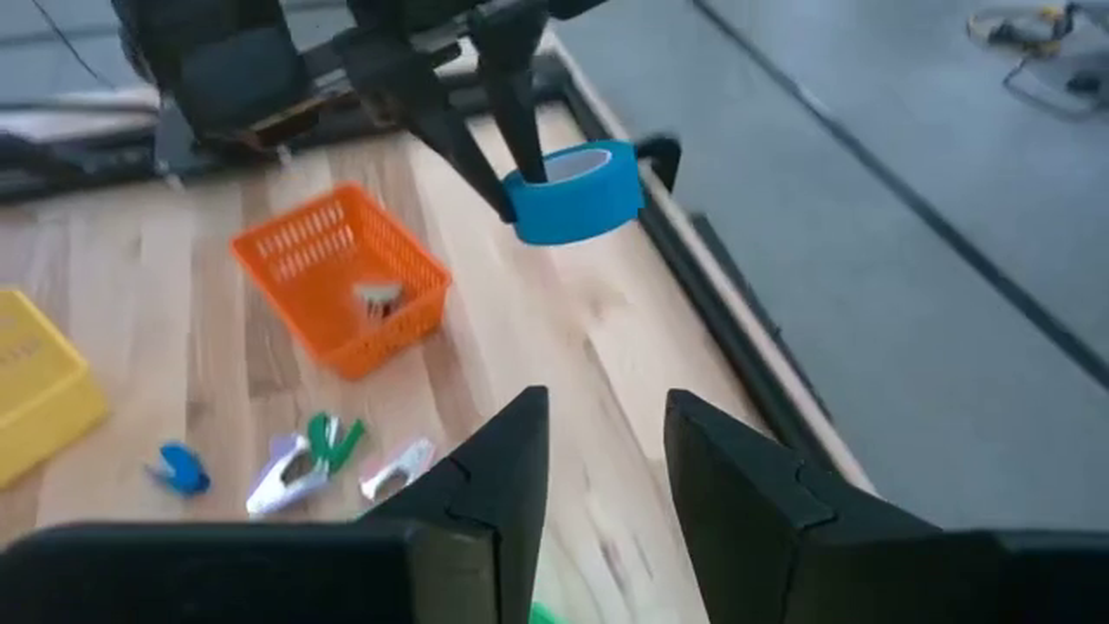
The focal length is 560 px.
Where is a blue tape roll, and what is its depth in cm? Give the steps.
Position in the image: (586, 200)
Opposite edges: (515, 209), (638, 178)
Apparent size = √((638 − 515)² + (209 − 178)²) = 127 px
Physical size ≈ 5.3 cm
Distance from the camera = focal length × physical size ÷ apparent size = 560 × 5.3 ÷ 127 = 23.4 cm
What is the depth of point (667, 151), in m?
0.571
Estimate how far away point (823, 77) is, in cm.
235.8
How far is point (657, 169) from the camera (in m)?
0.581
